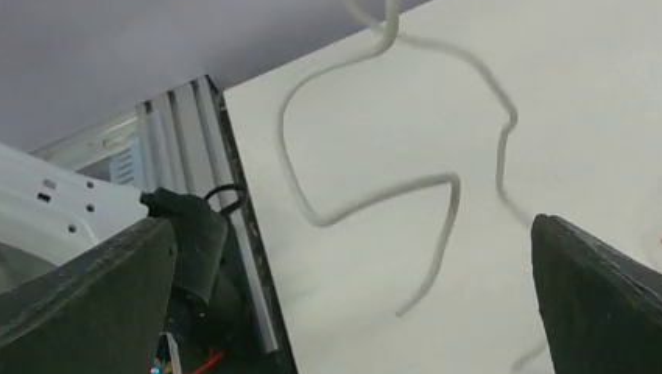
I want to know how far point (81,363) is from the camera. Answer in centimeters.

Approx. 10.2 centimetres.

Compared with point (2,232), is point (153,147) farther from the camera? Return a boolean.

True

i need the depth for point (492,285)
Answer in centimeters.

Approx. 53.3 centimetres.

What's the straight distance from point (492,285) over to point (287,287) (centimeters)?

Approx. 17.6 centimetres.

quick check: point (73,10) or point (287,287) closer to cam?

Point (287,287).

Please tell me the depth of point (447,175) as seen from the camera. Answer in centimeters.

Approx. 60.5 centimetres.

